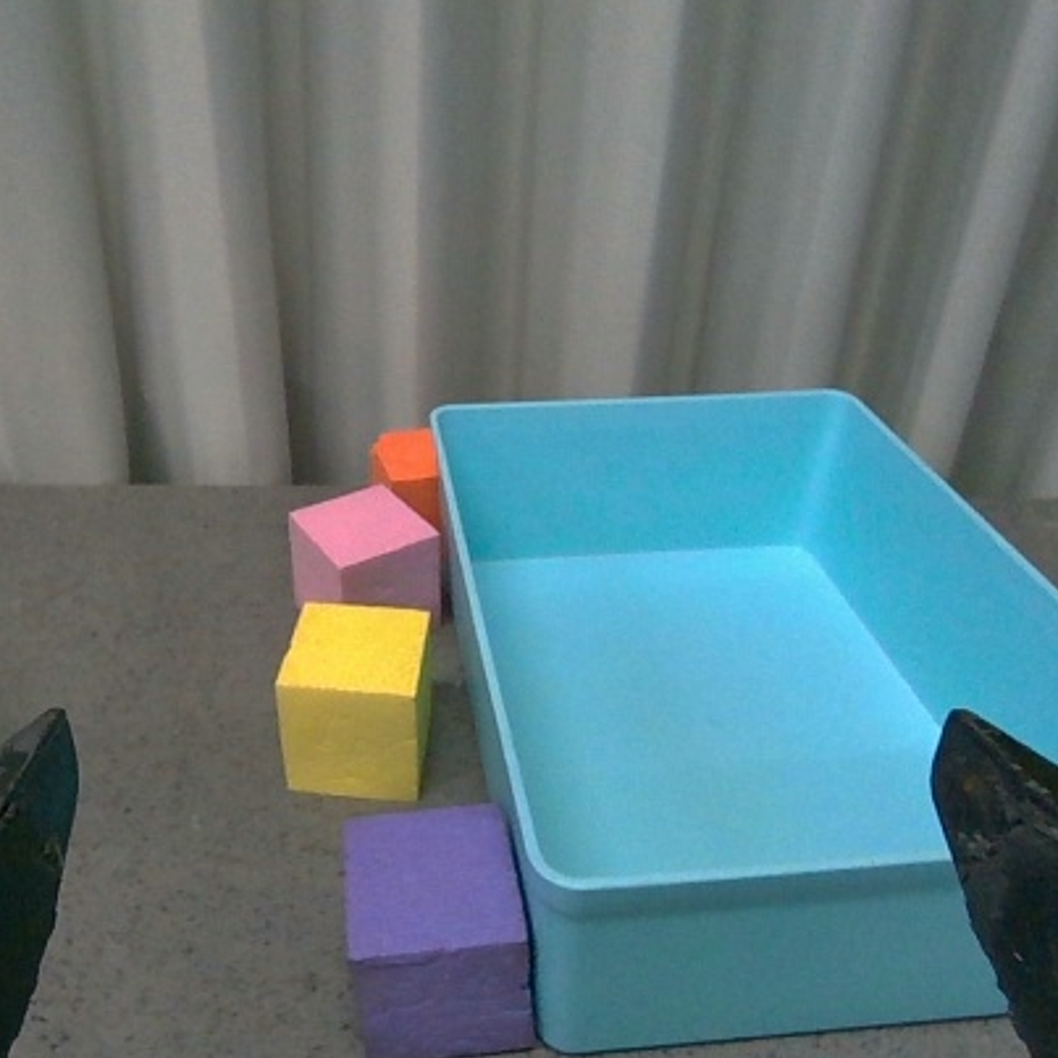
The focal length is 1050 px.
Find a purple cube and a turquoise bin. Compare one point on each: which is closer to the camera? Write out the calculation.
Purple cube: pixel (434, 909), depth: about 34.1 cm
Turquoise bin: pixel (731, 607), depth: about 58.5 cm
Compare the depths: 34.1 < 58.5
Answer: purple cube
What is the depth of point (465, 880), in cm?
35.1
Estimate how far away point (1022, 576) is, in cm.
43.7
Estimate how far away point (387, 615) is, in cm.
47.6
